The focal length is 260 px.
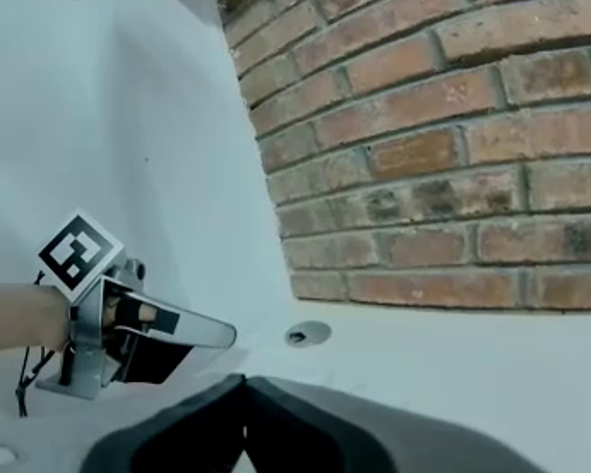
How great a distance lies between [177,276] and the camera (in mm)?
320

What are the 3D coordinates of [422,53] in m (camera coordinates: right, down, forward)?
(0.161, -0.218, 0.276)

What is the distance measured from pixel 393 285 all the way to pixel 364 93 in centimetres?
26.7

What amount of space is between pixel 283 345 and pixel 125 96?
1.337ft

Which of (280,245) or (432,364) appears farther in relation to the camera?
(280,245)

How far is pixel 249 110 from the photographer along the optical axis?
1.418ft

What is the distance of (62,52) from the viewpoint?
0.21 m

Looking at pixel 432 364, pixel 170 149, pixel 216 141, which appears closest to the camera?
pixel 432 364

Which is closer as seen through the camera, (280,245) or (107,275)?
(107,275)

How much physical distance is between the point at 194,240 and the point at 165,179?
3.76 inches

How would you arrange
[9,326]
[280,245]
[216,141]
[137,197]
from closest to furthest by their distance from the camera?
[9,326] < [137,197] < [216,141] < [280,245]

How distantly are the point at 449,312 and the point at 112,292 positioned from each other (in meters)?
0.40

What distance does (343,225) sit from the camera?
397 mm

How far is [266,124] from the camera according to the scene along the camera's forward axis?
419 mm

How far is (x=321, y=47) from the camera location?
33.6 centimetres

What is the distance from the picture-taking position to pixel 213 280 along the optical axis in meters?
0.36

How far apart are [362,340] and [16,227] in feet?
1.49

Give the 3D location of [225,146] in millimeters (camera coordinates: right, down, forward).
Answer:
(-109, -147, 395)

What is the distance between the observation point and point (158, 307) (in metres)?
0.19

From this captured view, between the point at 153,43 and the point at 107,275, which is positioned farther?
the point at 153,43

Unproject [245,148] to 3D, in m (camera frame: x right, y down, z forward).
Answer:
(-0.081, -0.152, 0.427)

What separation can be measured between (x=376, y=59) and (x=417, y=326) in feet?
1.14

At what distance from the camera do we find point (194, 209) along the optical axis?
1.140 feet
